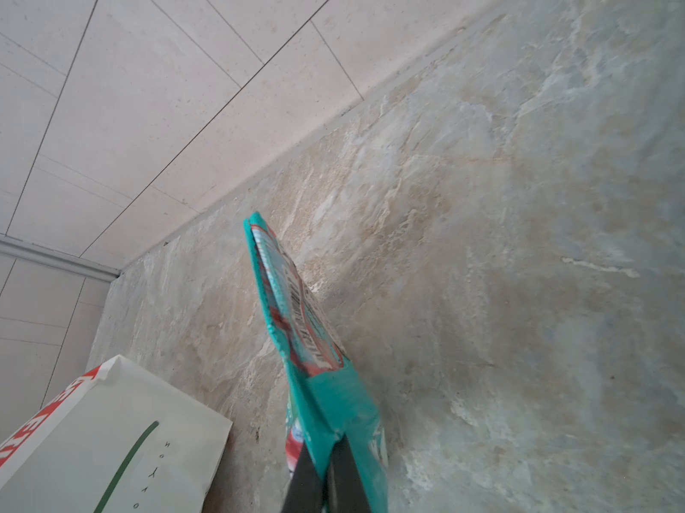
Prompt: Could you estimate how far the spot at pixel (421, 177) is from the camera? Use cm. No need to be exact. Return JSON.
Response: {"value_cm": 22}

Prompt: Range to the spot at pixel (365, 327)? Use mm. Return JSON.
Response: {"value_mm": 204}

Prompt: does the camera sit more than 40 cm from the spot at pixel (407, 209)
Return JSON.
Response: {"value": false}

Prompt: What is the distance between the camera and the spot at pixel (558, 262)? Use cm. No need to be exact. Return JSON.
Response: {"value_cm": 15}

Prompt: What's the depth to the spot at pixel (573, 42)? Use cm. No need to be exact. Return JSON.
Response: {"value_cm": 19}

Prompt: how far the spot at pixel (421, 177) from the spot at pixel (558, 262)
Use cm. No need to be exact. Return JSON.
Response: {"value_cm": 10}

